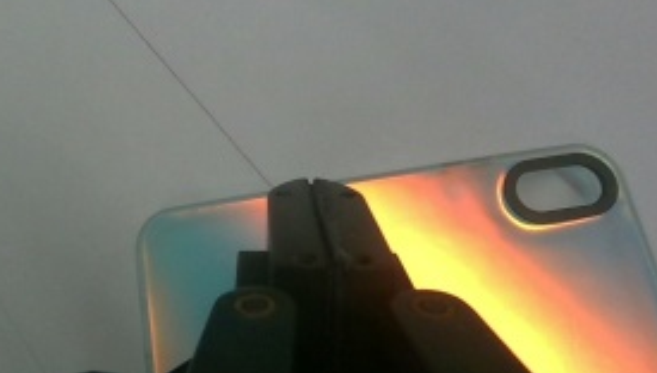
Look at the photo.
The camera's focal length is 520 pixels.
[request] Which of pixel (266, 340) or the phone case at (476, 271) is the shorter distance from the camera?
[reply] Pixel (266, 340) is the nearer one.
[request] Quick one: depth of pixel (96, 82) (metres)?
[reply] Somewhere near 0.178 m.
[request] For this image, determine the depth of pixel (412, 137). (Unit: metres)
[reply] Roughly 0.177 m.
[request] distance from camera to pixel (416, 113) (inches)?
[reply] The depth is 7.1 in.
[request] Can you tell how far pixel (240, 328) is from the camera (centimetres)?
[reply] The depth is 6.6 cm.
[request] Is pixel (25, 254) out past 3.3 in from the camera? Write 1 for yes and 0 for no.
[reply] 1
